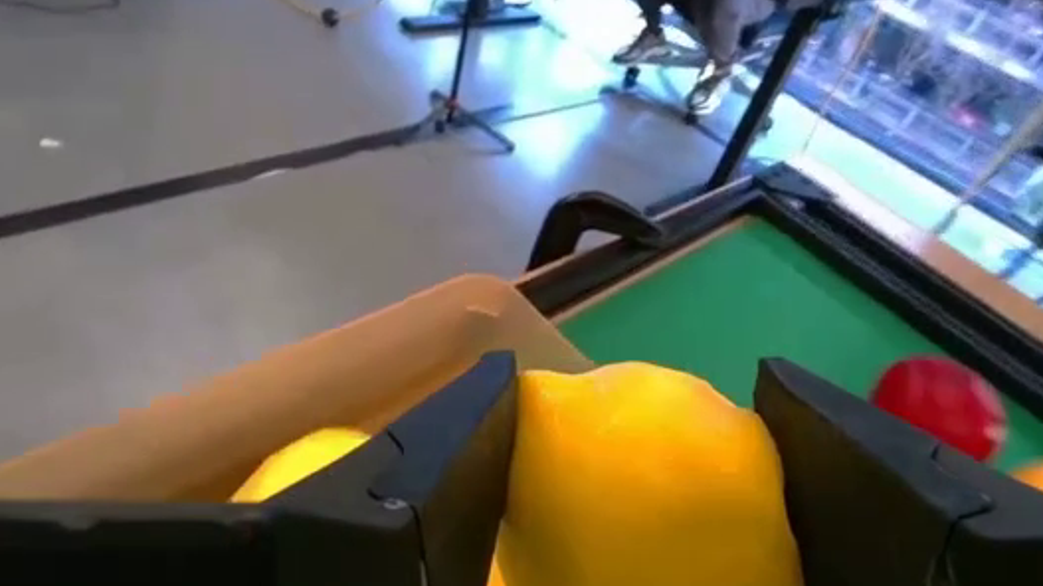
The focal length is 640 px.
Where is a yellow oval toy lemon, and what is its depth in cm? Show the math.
Position in the image: (636, 482)
Edges: (509, 495), (782, 495)
Size in pixels = 782 − 509 = 273 px
Physical size ≈ 3.7 cm
Depth = focal length × physical size / size in pixels = 640 × 3.7 / 273 = 8.7 cm
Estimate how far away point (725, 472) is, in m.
0.08
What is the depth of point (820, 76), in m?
2.85
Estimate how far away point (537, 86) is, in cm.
240.5
